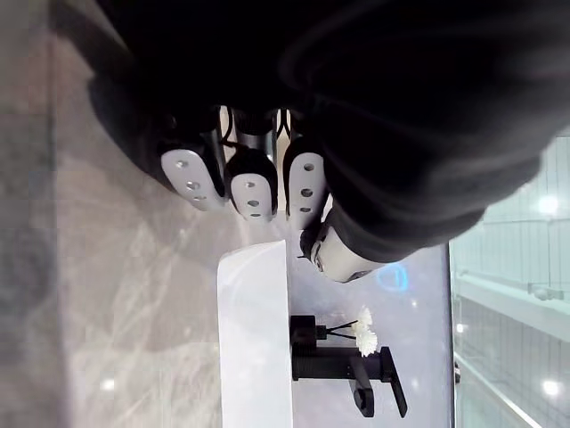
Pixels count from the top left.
Who's closer to the camera, point (186, 323) or point (86, 374)? Tell me briefly. Answer: Point (186, 323) and point (86, 374) differ in depth, and the closer of them is point (86, 374).
Which is the far one, point (140, 342) or point (67, 134)? Tell me briefly. Answer: Checking point (140, 342) against point (67, 134), the farther from the camera turns out to be point (140, 342).
How far into the scene is point (425, 213), counting from the camera in centimetres? Tell me briefly. Answer: The range from the camera to point (425, 213) is 6.0 cm.
I'm trying to tell which is farther from the camera, point (534, 39) or point (144, 294). Tell me briefly. Answer: Of the two, point (534, 39) and point (144, 294), the farther is point (144, 294).
If you measured straight from point (67, 134) to point (186, 323) with a ruler, what would you get in centimetres? Tell me briefly. Answer: Measured point to point, point (67, 134) and point (186, 323) are 8.3 cm apart.
